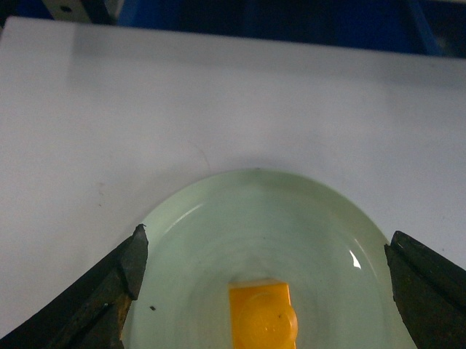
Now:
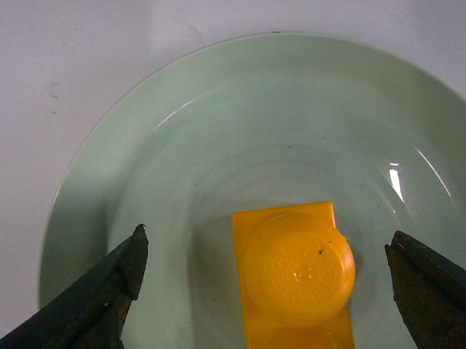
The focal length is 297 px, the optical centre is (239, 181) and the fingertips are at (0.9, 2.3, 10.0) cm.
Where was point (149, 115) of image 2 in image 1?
[171, 215]
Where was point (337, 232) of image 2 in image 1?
[289, 304]
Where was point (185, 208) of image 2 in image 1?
[191, 279]
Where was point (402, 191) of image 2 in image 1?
[337, 270]
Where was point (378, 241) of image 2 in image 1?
[321, 303]
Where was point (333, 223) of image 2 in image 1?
[288, 297]
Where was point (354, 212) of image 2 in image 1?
[305, 285]
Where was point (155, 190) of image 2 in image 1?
[171, 266]
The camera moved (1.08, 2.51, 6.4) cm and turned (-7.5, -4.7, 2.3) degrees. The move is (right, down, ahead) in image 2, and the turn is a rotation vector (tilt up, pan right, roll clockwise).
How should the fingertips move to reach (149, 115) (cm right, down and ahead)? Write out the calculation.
Same point in image 1: (171, 215)
Lens distortion: small
With the camera's turn undone = (171, 215) rotated by (7.5, 4.7, -2.3) degrees = (197, 178)
Parallax in y = 178 − 115 = 63 px
Pixels from centre = 178 − 181 = -3 px
Depth = (focal length × move down − pixels from centre × move ahead) / parallax = (297 × 2.51 − (-3) × 6.4) / 63 = (745.47 − (-19.2)) / 63 = 764.67 / 63 = 12.1 cm
Right of the camera = (x − centre x) × depth / focal length = (149 − 239) × 12.1 / 297 = -3.7 cm
Down from the camera = (y − centre y) × depth / focal length = (115 − 181) × 12.1 / 297 = -2.7 cm
From the fingertips = (right, down, depth) − fingertips = (-3.7, -2.7, 12.1) − (0.9, 2.3, 10.0) = (-4.6, -5.0, 2.1) cm
Between the fingers? no
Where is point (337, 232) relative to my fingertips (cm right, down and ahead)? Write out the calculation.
Same point in image 1: (289, 304)
Lens distortion: small
With the camera's turn undone = (289, 304) rotated by (7.5, 4.7, -2.3) degrees = (316, 260)
Parallax in y = 260 − 232 = 28 px
Pixels from centre = 260 − 181 = 79 px
Depth = (focal length × move down − pixels from centre × move ahead) / parallax = (297 × 2.51 − 79 × 6.4) / 28 = (745.47 − 505.6) / 28 = 239.87 / 28 = 8.6 cm
Right of the camera = (x − centre x) × depth / focal length = (337 − 239) × 8.6 / 297 = 2.8 cm
Down from the camera = (y − centre y) × depth / focal length = (232 − 181) × 8.6 / 297 = 1.5 cm
From the fingertips = (right, down, depth) − fingertips = (2.8, 1.5, 8.6) − (0.9, 2.3, 10.0) = (1.9, -0.8, -1.4) cm
Between the fingers? maybe
